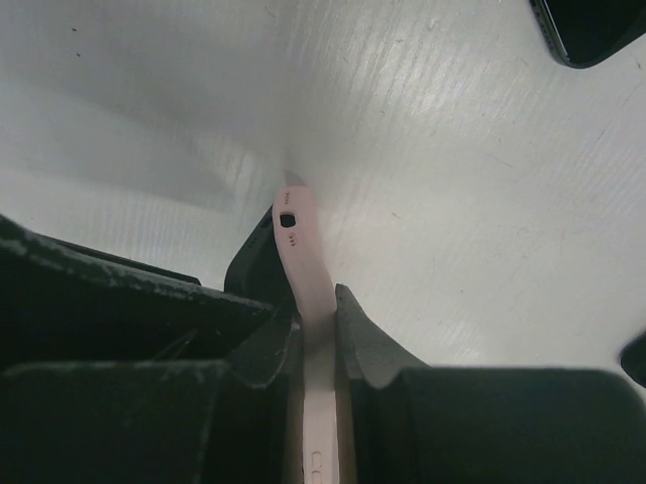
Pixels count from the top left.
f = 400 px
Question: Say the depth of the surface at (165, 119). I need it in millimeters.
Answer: 156

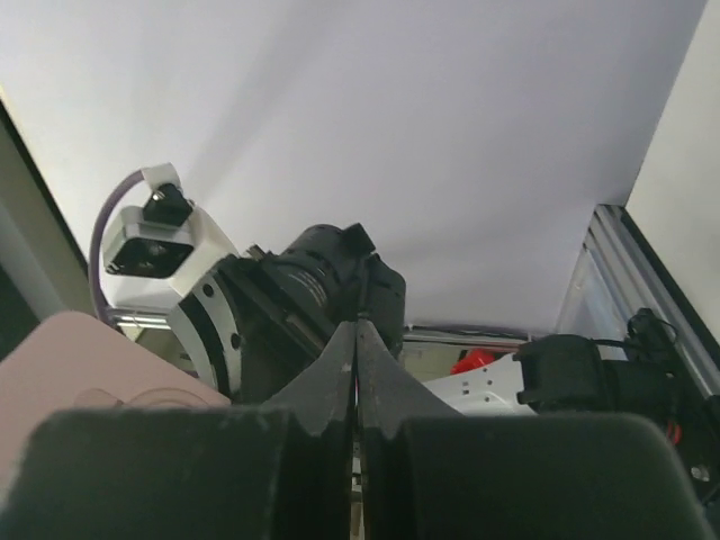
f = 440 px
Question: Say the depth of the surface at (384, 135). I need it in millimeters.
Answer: 638

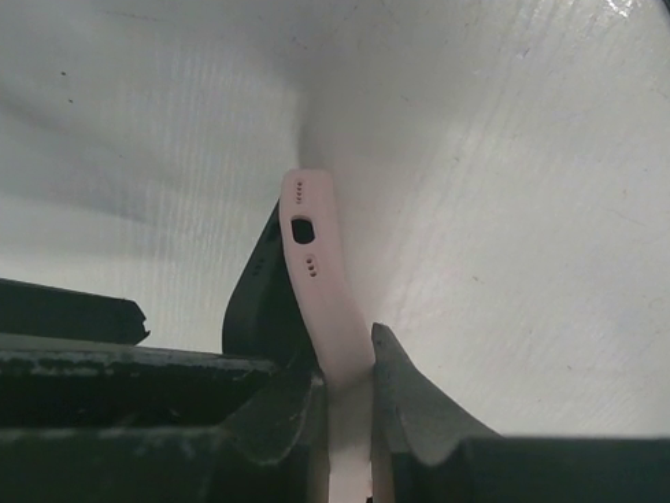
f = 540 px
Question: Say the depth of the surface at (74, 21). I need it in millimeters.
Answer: 146

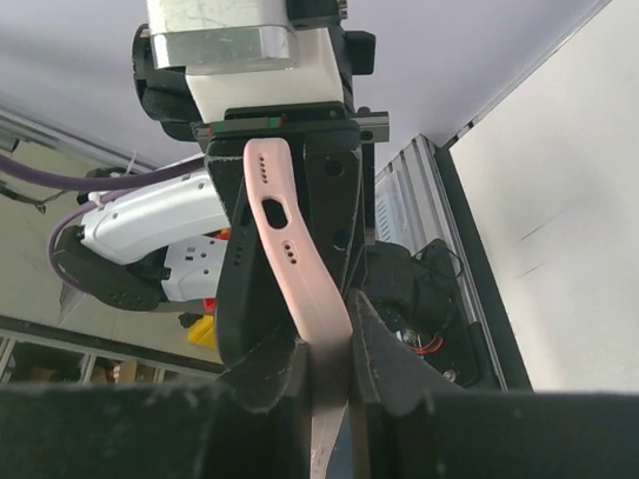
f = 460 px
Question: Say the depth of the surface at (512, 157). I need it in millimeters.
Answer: 557

